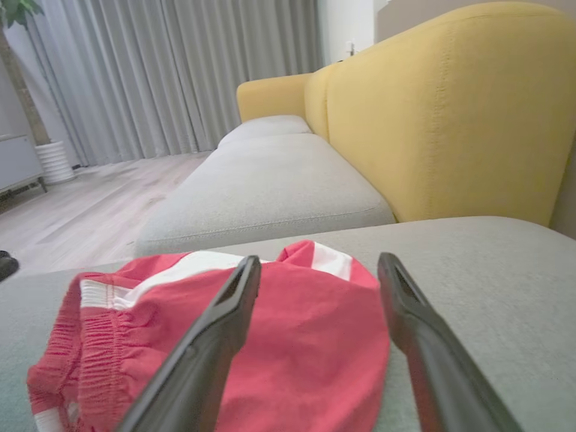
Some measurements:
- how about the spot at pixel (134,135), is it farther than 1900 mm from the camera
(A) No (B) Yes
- B
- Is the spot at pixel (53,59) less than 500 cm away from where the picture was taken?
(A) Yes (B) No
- A
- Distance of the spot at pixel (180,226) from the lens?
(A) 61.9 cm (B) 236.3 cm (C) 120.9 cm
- A
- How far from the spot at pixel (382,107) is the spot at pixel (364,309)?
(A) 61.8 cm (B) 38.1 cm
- A
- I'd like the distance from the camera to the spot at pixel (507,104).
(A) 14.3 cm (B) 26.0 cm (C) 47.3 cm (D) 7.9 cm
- C
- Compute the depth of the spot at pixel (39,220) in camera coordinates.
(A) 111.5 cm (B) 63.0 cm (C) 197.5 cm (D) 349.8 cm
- C
